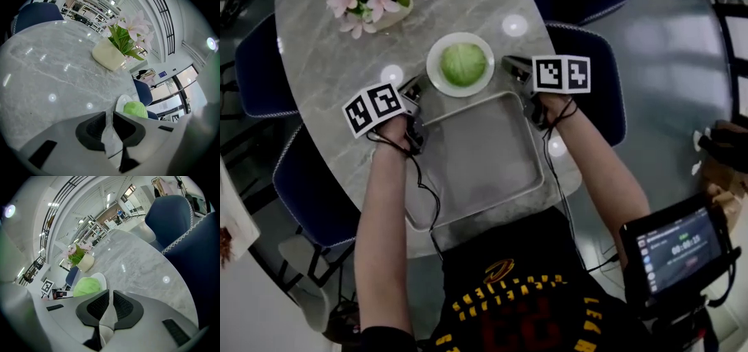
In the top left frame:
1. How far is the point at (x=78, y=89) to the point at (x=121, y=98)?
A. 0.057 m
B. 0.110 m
B.
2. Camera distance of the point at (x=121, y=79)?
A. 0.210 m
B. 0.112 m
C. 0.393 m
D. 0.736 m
A.
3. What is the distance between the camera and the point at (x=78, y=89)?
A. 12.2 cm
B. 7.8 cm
B.
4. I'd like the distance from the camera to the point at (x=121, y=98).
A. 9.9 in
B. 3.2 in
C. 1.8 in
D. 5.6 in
D.
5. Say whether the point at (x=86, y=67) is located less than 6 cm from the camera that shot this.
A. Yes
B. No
B.
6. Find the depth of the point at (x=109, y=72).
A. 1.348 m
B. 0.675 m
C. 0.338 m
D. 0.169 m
D.
